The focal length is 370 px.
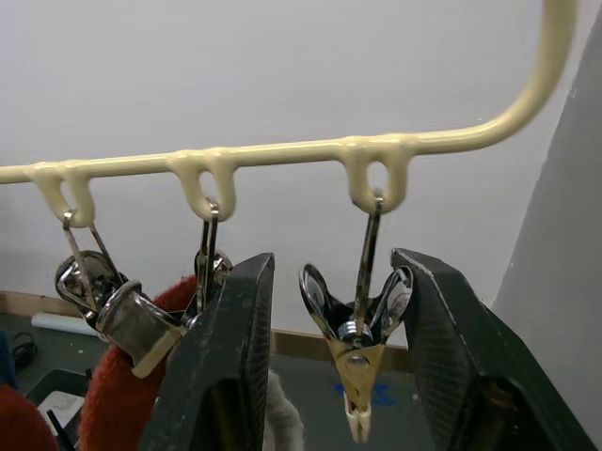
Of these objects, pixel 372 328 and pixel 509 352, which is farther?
pixel 372 328

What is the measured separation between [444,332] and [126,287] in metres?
0.098

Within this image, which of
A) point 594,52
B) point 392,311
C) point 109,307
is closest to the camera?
point 392,311

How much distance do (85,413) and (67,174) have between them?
0.084 m

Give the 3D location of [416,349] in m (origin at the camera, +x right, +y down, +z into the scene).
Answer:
(0.026, 0.029, 0.083)

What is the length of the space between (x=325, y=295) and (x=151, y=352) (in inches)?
2.73

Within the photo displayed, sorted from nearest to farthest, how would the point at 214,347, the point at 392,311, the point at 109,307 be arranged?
the point at 214,347, the point at 392,311, the point at 109,307

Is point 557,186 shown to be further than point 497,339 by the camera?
Yes

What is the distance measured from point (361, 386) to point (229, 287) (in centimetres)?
5.0

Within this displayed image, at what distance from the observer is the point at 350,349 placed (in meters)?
0.093

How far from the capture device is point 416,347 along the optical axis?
0.274 feet

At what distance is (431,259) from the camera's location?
91 mm

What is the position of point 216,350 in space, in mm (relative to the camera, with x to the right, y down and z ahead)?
(-14, 22, 62)

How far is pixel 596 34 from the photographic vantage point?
0.585 m

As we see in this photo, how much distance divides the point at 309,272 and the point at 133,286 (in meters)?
0.063

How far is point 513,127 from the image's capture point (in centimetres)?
8.2

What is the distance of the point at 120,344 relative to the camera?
0.123 metres

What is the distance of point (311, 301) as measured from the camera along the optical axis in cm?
9.4

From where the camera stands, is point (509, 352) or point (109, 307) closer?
point (509, 352)

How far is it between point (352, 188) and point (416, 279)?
2.7 cm

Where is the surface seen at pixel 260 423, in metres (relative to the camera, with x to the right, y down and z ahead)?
(-0.008, 0.040, 0.072)

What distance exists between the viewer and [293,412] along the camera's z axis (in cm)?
13.2

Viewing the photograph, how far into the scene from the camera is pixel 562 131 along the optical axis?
2.195 ft
